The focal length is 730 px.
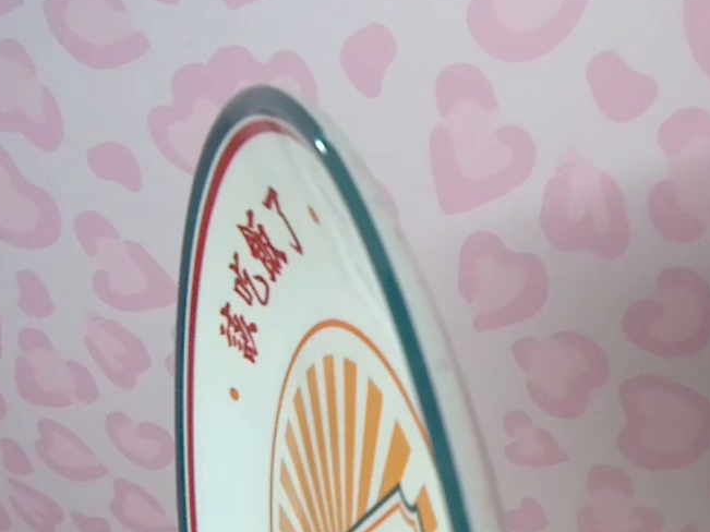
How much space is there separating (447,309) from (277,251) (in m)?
0.303

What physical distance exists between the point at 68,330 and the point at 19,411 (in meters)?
0.113

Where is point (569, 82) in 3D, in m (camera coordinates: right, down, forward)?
(0.116, -0.091, 0.382)

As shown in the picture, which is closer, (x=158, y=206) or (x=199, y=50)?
(x=199, y=50)

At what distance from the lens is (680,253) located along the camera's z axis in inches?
15.34

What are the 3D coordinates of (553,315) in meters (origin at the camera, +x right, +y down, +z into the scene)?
(0.125, 0.029, 0.441)

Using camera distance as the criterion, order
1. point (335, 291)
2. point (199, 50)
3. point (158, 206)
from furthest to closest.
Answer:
point (158, 206) > point (199, 50) > point (335, 291)

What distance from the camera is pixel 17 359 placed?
0.656 metres

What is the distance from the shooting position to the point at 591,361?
44.3 centimetres

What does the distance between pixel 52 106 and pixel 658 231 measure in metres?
0.387

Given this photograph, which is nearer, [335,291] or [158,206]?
[335,291]

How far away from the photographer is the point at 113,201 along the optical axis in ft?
1.795

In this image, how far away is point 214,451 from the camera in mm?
229

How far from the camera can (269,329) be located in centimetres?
19.7

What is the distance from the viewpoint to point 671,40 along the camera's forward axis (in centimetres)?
35.0

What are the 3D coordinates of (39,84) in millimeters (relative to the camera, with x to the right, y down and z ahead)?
(-185, -102, 531)

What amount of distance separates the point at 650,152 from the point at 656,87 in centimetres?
3.2

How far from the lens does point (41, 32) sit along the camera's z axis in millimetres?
515

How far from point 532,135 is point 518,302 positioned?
0.100 metres

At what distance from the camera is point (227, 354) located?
21.8 cm

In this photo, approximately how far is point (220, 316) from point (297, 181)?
6.9 cm

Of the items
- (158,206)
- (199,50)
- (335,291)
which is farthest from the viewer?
(158,206)
